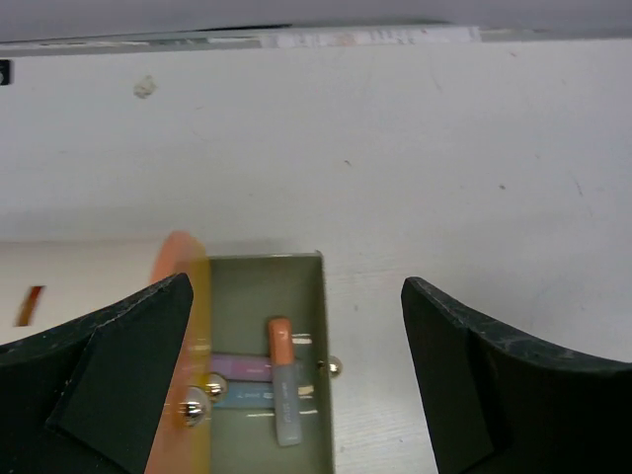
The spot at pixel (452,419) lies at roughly 9.9 cm from the camera.
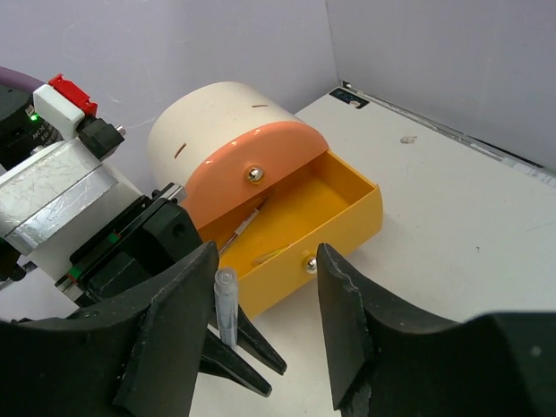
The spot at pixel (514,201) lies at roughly 53.6 cm from the camera.
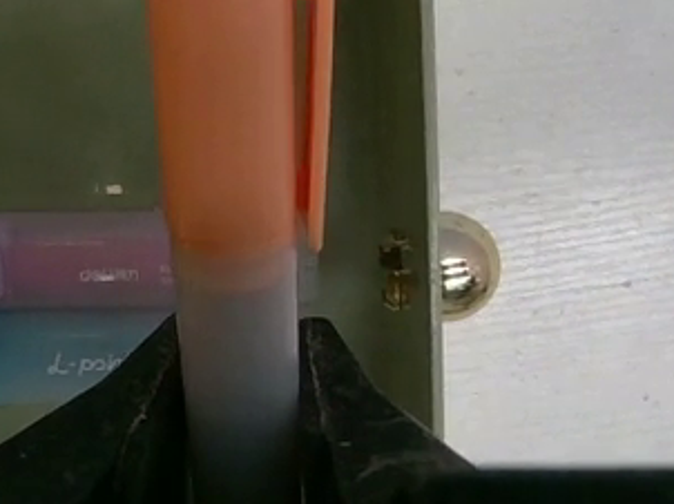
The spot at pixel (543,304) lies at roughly 24.3 cm from the camera.
